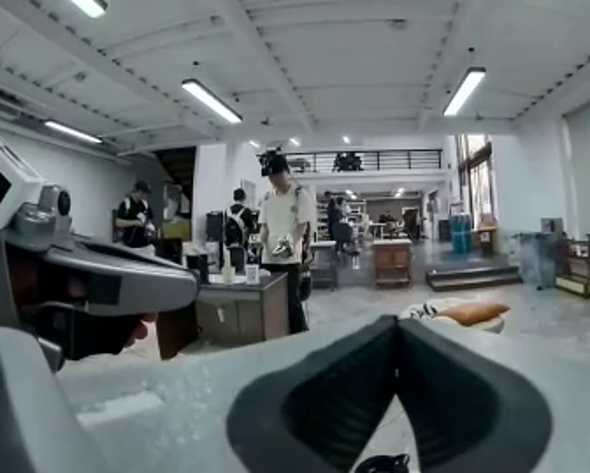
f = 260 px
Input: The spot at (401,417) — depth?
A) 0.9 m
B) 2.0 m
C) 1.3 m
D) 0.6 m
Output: C
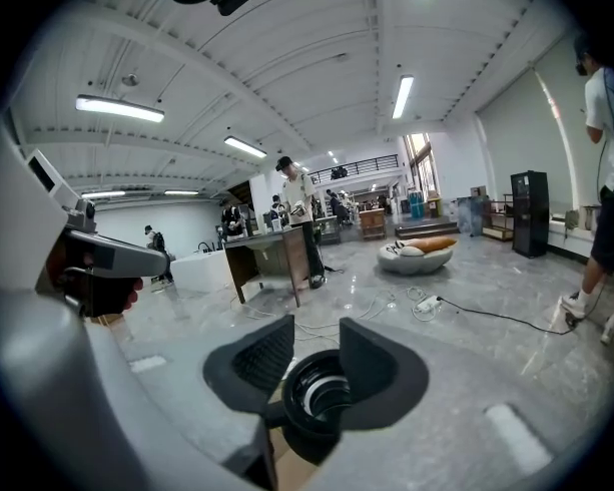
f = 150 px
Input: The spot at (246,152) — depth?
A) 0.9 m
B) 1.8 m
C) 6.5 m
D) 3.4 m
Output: D
